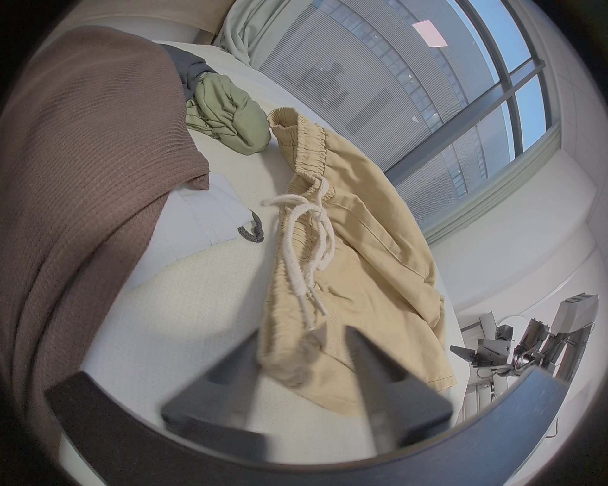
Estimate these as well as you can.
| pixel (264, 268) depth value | 4 inches |
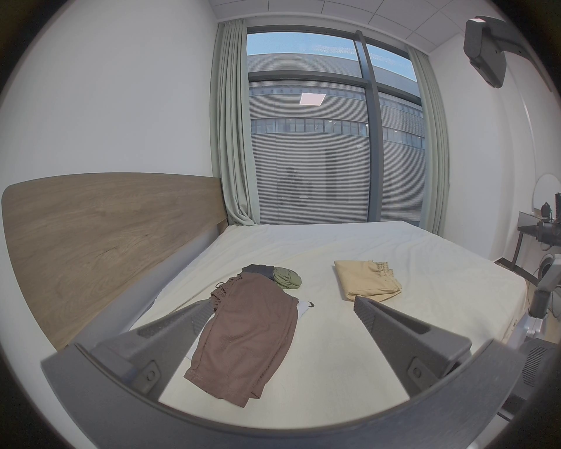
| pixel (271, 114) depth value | 53 inches |
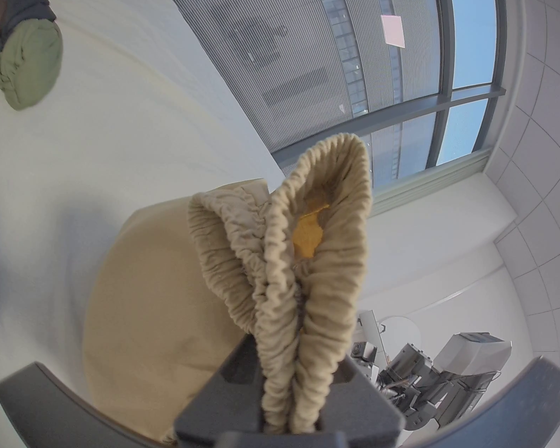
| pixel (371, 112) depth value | 48 inches |
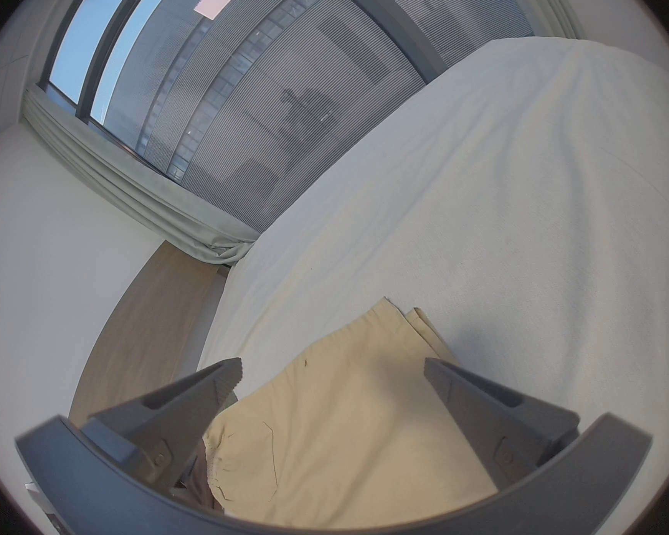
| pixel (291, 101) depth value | 30 inches |
